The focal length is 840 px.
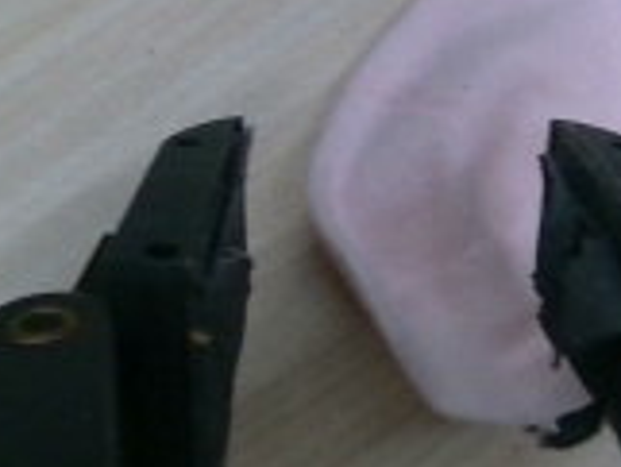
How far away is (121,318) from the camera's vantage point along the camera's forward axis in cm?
7.3

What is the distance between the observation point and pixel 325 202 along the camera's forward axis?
4.54 inches

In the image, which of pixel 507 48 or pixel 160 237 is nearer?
pixel 160 237

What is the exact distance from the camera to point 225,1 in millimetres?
131

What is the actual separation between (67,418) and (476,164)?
0.06 metres

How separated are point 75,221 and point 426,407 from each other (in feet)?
0.19

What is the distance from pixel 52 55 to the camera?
128mm

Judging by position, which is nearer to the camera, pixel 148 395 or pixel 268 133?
pixel 148 395

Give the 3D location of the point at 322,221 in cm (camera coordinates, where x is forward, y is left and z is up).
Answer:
(12.0, -0.2, 0.2)

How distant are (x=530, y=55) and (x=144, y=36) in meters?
0.06

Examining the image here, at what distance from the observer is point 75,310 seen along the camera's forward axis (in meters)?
0.07

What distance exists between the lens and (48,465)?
0.06 m

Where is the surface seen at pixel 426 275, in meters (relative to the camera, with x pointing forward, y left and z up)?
(0.104, -0.014, -0.005)

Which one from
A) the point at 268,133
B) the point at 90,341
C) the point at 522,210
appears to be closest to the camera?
the point at 90,341

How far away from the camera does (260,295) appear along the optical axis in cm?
12.1

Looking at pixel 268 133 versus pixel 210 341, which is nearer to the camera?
pixel 210 341

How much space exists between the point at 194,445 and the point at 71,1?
0.08 m

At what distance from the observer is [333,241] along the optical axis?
0.12 meters

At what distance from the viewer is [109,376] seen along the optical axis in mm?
64

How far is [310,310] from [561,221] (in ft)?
0.14

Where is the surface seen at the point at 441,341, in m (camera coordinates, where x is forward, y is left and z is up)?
(0.118, -0.018, -0.015)

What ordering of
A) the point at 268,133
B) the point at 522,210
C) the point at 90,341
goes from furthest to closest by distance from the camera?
the point at 268,133 → the point at 522,210 → the point at 90,341
